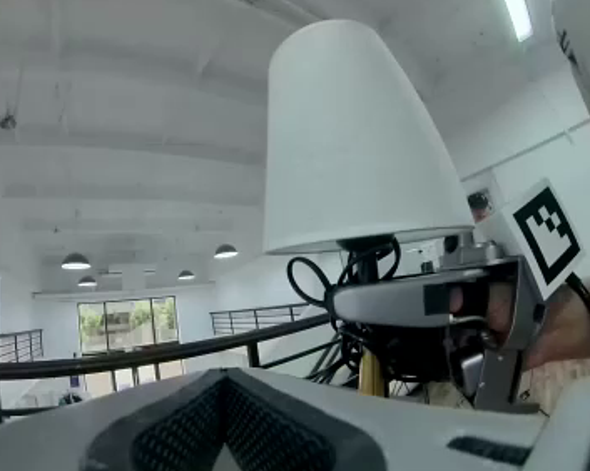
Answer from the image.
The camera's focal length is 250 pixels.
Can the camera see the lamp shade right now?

yes

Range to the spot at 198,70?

2.51 m, roughly.

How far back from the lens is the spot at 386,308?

It's about 0.17 m away.

